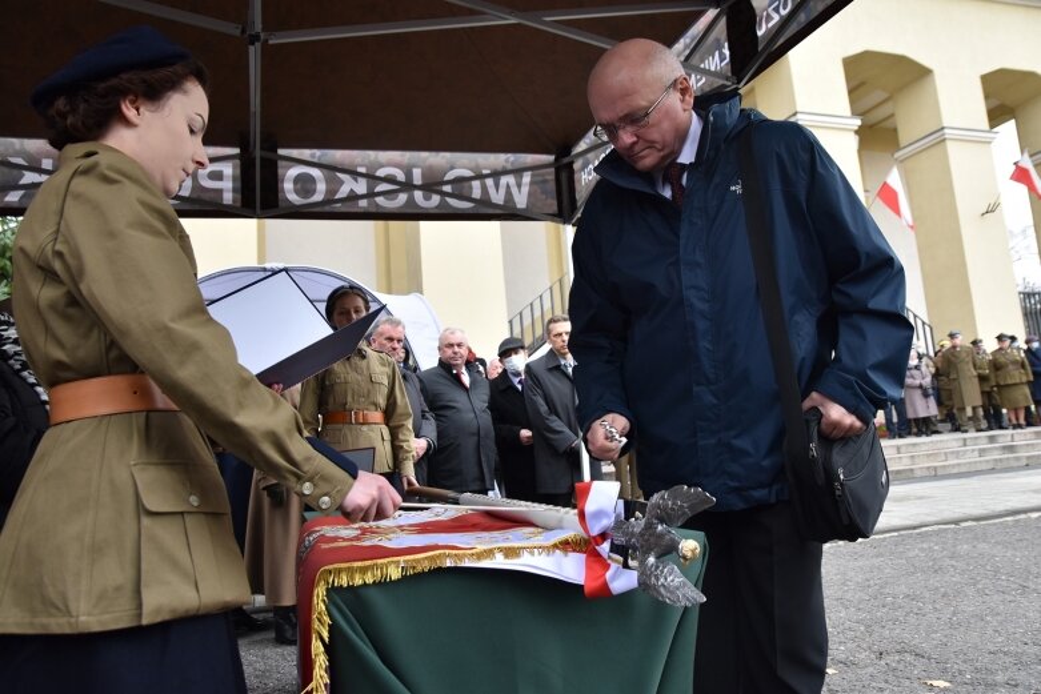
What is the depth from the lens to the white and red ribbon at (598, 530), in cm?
154.3
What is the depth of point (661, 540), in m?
1.48
